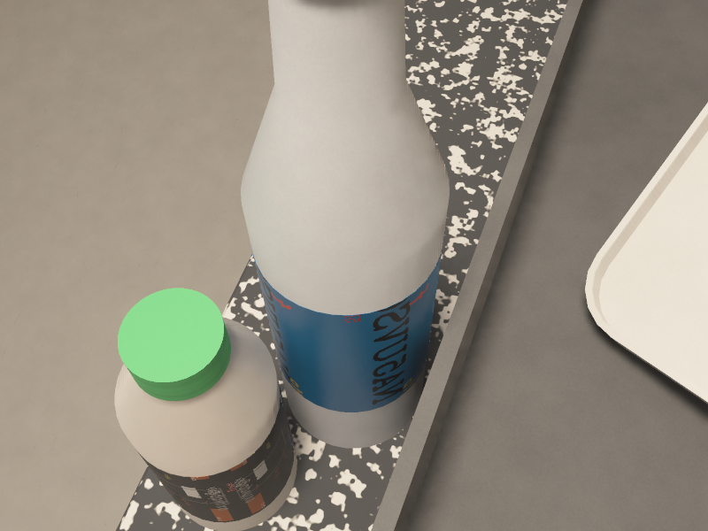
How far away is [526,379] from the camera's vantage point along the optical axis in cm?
33.3

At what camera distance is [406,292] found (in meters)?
0.224

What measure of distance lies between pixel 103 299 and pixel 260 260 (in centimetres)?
127.1

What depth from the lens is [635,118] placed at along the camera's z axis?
1.356 feet

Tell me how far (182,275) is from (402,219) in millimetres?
1286

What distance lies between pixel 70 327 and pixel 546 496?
1.230 m

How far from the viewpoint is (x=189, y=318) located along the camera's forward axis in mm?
220

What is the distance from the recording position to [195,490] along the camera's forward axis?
256 millimetres

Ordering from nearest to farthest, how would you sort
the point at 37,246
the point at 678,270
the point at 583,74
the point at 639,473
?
the point at 639,473, the point at 678,270, the point at 583,74, the point at 37,246

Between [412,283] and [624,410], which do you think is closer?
[412,283]

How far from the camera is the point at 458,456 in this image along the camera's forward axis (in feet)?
1.034

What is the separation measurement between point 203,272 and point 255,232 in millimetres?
1259

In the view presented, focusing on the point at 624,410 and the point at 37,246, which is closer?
the point at 624,410

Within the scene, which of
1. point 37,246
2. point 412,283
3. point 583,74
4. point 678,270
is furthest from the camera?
point 37,246

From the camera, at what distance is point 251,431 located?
0.780 feet

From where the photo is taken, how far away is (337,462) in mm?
318

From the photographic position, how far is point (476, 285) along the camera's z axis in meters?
0.275

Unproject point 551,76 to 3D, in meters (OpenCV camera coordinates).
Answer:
(0.085, -0.081, 0.331)

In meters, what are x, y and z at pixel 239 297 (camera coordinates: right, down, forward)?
(-0.054, 0.015, 0.361)

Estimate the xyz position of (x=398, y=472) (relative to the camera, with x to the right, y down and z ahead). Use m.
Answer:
(0.014, 0.064, 0.239)

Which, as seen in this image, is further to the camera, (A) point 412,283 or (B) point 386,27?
(A) point 412,283
